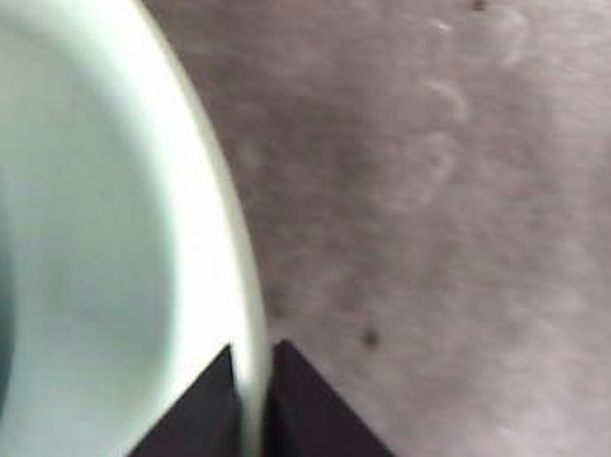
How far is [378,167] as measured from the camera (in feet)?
0.62

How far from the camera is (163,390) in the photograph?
150 mm

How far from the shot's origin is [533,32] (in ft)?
0.59

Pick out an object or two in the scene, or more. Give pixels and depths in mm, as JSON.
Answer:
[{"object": "plate", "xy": [119, 201], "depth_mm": 152}]

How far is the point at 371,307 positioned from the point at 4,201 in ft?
0.28

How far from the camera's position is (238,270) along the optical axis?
11.0 cm

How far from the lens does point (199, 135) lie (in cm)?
11.7

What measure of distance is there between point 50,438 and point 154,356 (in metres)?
0.03

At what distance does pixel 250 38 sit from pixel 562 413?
114mm

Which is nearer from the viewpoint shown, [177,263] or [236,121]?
[177,263]

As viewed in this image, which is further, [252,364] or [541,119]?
[541,119]

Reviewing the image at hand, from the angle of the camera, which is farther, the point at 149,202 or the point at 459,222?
the point at 459,222

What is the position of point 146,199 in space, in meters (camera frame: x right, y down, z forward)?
(-0.030, -0.005, 0.149)

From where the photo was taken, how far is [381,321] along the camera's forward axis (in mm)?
185

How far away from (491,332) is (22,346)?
0.327ft

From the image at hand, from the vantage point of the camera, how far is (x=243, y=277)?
110 millimetres

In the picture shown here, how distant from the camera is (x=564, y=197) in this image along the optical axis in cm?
17.4

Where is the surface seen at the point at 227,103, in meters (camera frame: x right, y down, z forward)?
(-0.020, -0.032, 0.204)
